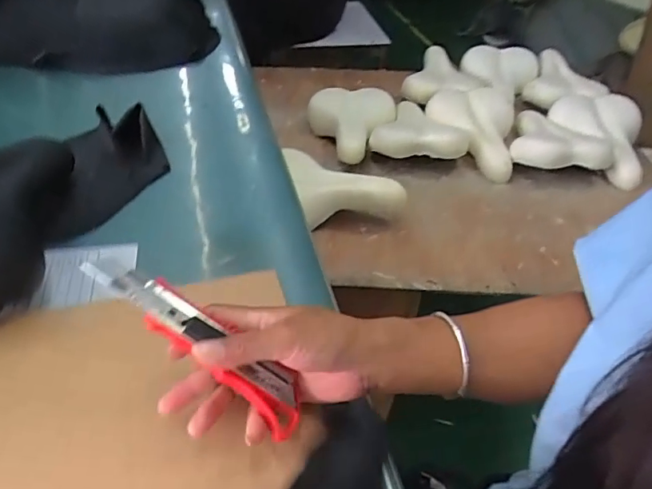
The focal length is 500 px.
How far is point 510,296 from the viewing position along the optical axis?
700 mm

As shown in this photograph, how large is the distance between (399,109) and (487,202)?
33.0 cm

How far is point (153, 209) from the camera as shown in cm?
55.7

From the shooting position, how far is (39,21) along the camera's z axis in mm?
915

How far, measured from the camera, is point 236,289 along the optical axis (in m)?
0.451

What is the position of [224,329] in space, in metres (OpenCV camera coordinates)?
(-0.069, 0.058, 0.339)

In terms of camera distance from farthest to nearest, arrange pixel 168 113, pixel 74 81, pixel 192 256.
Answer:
pixel 168 113, pixel 74 81, pixel 192 256

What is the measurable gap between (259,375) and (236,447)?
5.1 centimetres

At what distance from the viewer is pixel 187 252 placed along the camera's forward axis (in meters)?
0.557

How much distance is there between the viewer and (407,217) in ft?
2.685

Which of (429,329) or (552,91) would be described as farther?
(552,91)

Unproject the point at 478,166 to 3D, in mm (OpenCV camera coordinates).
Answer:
(296, -151, 970)

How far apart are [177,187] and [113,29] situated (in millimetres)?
514

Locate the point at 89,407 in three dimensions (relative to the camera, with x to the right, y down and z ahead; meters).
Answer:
(-0.170, 0.117, 0.358)

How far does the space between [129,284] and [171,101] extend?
59.4cm

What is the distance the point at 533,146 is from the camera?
93.0 cm

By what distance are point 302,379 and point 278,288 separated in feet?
0.442

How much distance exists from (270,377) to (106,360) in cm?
13.5

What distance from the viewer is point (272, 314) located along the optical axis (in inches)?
13.54

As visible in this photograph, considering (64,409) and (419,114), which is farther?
(419,114)

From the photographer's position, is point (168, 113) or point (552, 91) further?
point (552, 91)

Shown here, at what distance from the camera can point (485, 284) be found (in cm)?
72.2

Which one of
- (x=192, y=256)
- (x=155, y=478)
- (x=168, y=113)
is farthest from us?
(x=168, y=113)
